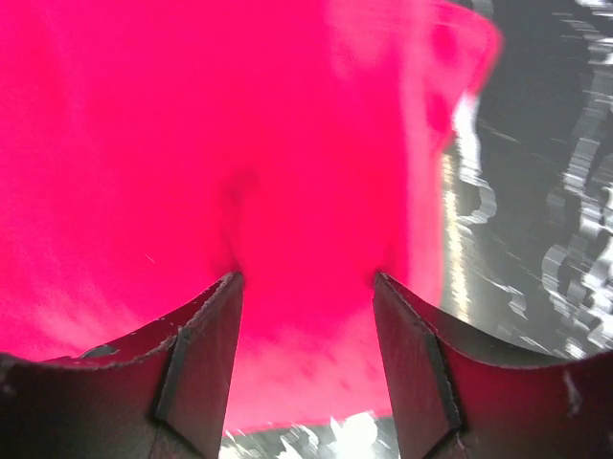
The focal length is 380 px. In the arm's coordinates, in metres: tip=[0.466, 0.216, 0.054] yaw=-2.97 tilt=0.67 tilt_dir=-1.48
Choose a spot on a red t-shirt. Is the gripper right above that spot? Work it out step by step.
Red t-shirt: pixel (211, 135)
Going straight down, the gripper lands at: (304, 274)
Offset right in the picture ≈ -0.036 m
Offset up in the picture ≈ 0.057 m
Picture right, in the arm's axes = (cos(yaw), sin(yaw)) = (cos(-2.97), sin(-2.97)) = (-0.985, -0.171)
Picture up, in the arm's axes = (-sin(yaw), cos(yaw)) = (0.171, -0.985)
Move = offset right × picture right + offset up × picture up = -0.036 × (-0.985, -0.171) + 0.057 × (0.171, -0.985) = (0.045, -0.050) m
Target = tip + move = (0.466, 0.216) + (0.045, -0.050) = (0.511, 0.166) m
Length of the move = √(0.045² + (-0.050)²) = 0.067 m
Lined up (within 0.02 m)? 0.067 ≥ 0.02, so no
